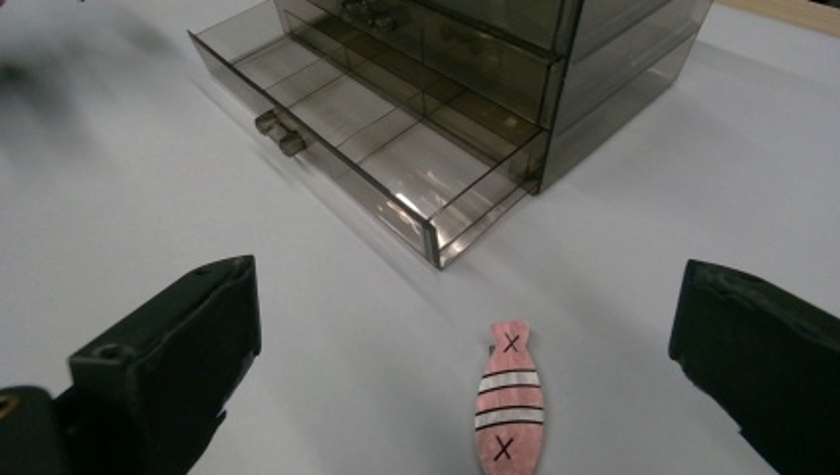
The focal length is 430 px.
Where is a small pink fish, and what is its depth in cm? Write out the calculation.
Pixel: (508, 404)
Edge pixels: (478, 397), (541, 397)
Apparent span = 541 - 478 = 63 px
Real span: about 2.2 cm
Distance from the camera = focal length * real span / apparent span = 430 * 2.2 / 63 = 15.0 cm
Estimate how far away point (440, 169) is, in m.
0.223
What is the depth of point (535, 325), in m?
0.169
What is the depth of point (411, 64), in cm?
22.5
